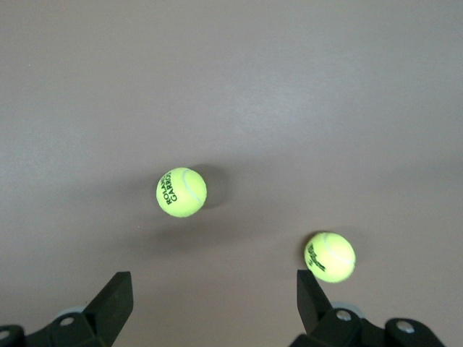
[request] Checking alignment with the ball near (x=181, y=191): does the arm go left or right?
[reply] I'd say left.
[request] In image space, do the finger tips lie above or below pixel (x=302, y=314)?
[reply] In the picture, the finger tips are above pixel (x=302, y=314).
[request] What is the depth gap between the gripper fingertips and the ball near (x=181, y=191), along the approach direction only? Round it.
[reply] Looks like 20 centimeters.
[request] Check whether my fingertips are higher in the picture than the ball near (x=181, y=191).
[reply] No.
